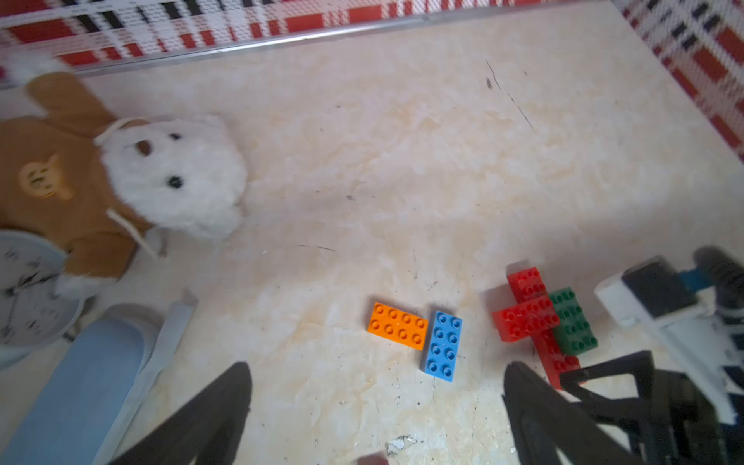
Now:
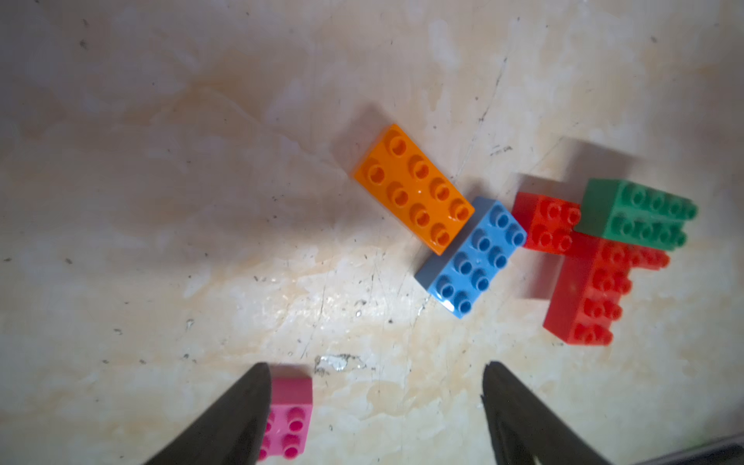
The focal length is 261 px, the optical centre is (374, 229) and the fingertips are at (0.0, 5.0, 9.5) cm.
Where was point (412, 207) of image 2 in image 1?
[398, 332]
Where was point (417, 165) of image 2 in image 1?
[392, 313]
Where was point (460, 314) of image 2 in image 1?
[448, 378]
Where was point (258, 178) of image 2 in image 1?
[329, 350]
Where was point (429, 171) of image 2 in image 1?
[397, 313]
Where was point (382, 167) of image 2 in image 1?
[378, 321]
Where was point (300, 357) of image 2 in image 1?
[376, 446]
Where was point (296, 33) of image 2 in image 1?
[329, 287]
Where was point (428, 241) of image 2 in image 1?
[412, 345]
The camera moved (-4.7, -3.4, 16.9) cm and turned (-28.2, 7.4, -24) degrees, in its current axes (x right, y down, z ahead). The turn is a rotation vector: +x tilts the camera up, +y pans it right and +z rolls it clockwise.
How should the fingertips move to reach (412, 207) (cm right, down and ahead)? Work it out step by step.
Match in image 1: (398, 332)
Lens distortion: small
Without the rotation = (398, 332) rotated by (28.2, -7.4, 24) degrees = (349, 196)
Parallax in x = 349 - 412 = -63 px
Pixels from centre = 349 - 374 = -25 px
Depth = (focal length * move right - pixels from centre * move ahead) / parallax = (261 * (-4.7) - (-25) * 16.9) / (-63) = (-1226.7 - (-422.5)) / (-63) = -804.2 / (-63) = 12.8 cm
Right of the camera = (x - centre x) * depth / focal length = (412 - 374) * 12.8 / 261 = 1.9 cm
Down from the camera = (y - centre y) * depth / focal length = (207 - 229) * 12.8 / 261 = -1.1 cm
Offset = (right, down, depth) - fingertips = (1.9, -1.1, 12.8) - (0.0, 5.0, 9.5) = (1.9, -6.1, 3.3) cm
Would the fingertips close on that exact spot? no
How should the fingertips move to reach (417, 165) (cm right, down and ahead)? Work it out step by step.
Match in image 1: (392, 313)
Lens distortion: small
Without the rotation = (392, 313) rotated by (28.2, -7.4, 24) degrees = (350, 178)
Parallax in x = 350 - 417 = -67 px
Pixels from centre = 350 - 374 = -24 px
Depth = (focal length * move right - pixels from centre * move ahead) / parallax = (261 * (-4.7) - (-24) * 16.9) / (-67) = (-1226.7 - (-405.6)) / (-67) = -821.1 / (-67) = 12.3 cm
Right of the camera ≈ 2.0 cm
Down from the camera ≈ -2.8 cm
Offset = (right, down, depth) - fingertips = (2.0, -2.8, 12.3) - (0.0, 5.0, 9.5) = (2.0, -7.8, 2.8) cm
Would the fingertips close on that exact spot? no
